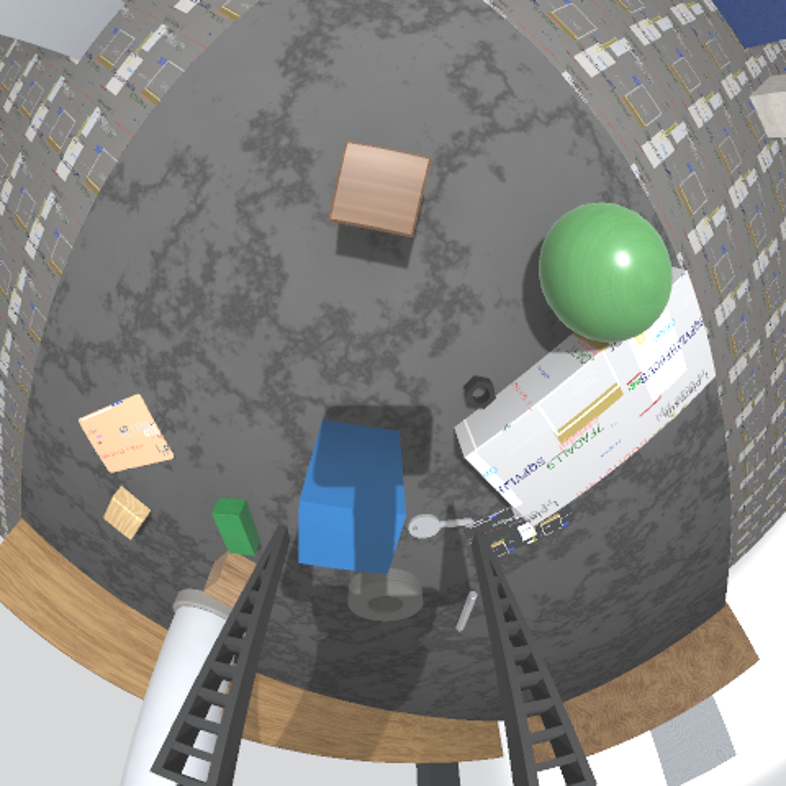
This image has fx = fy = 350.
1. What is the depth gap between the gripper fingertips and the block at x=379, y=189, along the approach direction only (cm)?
3.9 cm.
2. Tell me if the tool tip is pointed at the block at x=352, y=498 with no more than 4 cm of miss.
Yes.
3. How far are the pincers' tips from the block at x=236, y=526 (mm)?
135 mm.
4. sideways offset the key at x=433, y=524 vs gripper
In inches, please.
Right: 1.4 in.
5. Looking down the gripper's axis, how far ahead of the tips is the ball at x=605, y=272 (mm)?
15 mm.
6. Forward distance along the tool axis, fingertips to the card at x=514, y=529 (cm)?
7.8 cm.
